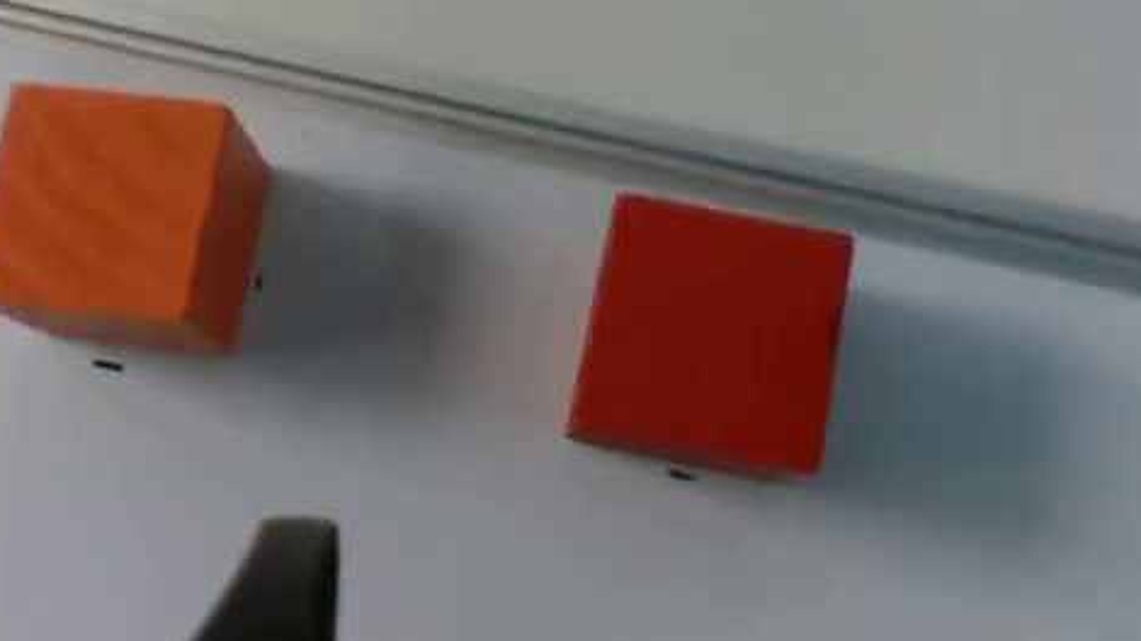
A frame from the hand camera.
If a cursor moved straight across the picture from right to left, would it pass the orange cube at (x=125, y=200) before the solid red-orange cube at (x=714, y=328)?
no
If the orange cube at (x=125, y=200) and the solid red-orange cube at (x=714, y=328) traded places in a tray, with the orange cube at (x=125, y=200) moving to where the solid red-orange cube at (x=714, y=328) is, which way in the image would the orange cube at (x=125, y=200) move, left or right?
right
